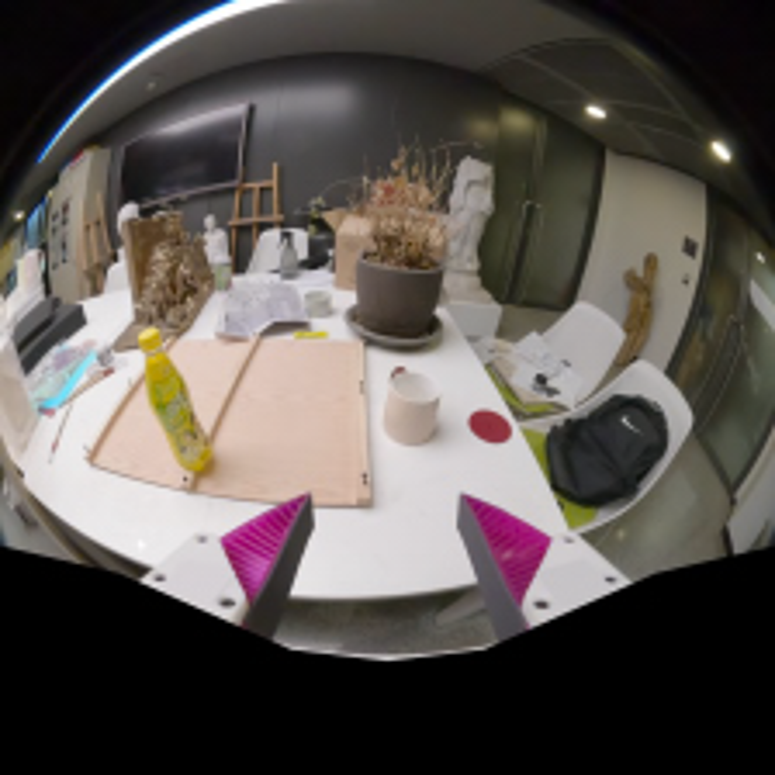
[request] Shifting my gaze from the yellow-green bottle at <174, 403> to the potted plant in this shot, do my eyes move right or left?
[reply] Right
[request] To drag a selection box from the center of the yellow-green bottle at <174, 403> to the center of the potted plant in top-origin pixel coordinates, would the y displacement be negative or positive?
[reply] Negative
[request] From the camera's view, the potted plant is not on which side of the yellow-green bottle at <174, 403>: left or right?
[reply] Left
[request] Suppose the black bag at <610, 448> gets nudged to the right in the picture; would it end up more centred?
[reply] No
[request] Looking from the bottom of the picture upward, is the yellow-green bottle at <174, 403> seen earlier than the potted plant?
[reply] Yes
